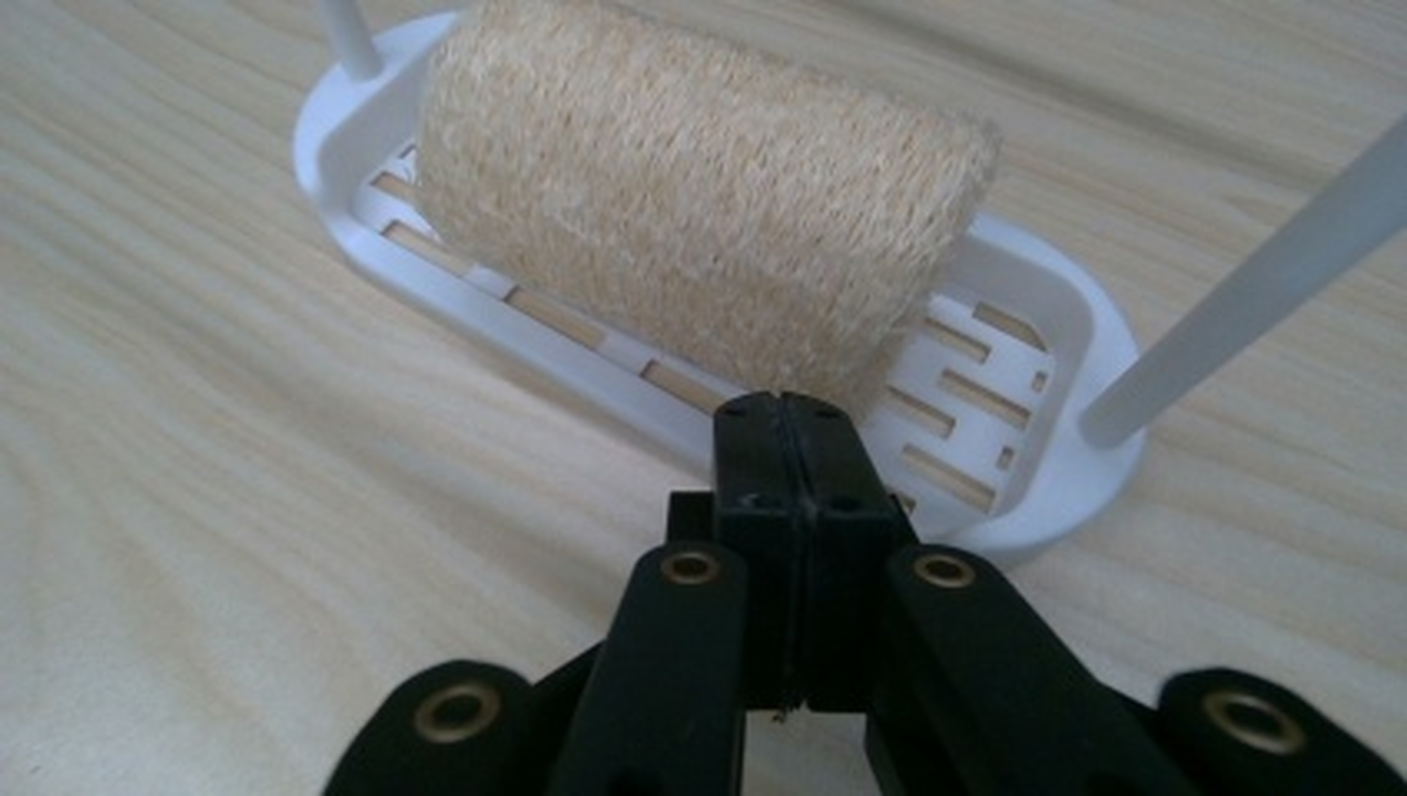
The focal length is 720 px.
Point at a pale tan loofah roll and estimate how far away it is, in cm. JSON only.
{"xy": [725, 197], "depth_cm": 9.7}
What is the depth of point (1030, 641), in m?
0.059
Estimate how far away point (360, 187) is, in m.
0.149
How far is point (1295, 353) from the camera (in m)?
0.139
